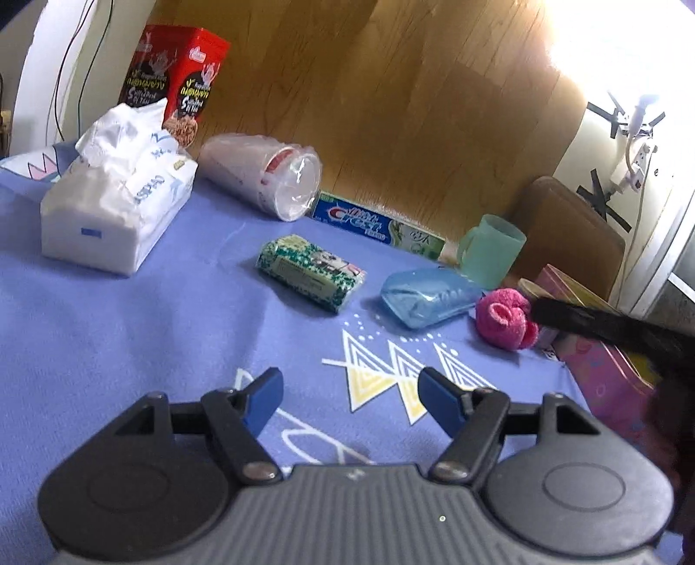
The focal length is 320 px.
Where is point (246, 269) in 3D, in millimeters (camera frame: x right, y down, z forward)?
(-85, -23, 242)

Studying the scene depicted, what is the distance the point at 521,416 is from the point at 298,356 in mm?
135

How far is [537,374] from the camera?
29.2 centimetres

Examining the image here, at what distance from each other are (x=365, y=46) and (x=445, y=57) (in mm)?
124

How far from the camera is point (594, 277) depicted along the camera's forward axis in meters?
0.569

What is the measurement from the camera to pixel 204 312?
18.2 centimetres

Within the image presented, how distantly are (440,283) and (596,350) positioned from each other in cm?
21.1

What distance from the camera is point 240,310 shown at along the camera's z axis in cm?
19.8

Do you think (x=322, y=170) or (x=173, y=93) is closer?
(x=173, y=93)

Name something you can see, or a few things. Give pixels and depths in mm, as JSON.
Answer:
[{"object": "pink tin", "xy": [608, 373], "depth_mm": 261}, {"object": "green patterned tissue pack", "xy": [311, 271], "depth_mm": 234}, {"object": "teal mug", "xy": [491, 252], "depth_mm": 458}, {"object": "large white tissue pack", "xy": [117, 204], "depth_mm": 152}, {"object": "pink rolled towel", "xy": [504, 319], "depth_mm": 289}, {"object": "blue soft pouch", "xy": [428, 296], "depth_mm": 274}]

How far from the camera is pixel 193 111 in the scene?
298 millimetres

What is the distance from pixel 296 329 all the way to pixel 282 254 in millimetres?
61

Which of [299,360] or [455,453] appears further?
[299,360]

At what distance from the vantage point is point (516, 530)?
0.128 feet

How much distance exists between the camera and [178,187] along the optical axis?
229 mm

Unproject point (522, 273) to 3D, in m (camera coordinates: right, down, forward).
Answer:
(0.316, -0.049, 0.556)

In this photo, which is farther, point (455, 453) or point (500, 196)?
point (500, 196)

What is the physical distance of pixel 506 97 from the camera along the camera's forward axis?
0.415 meters
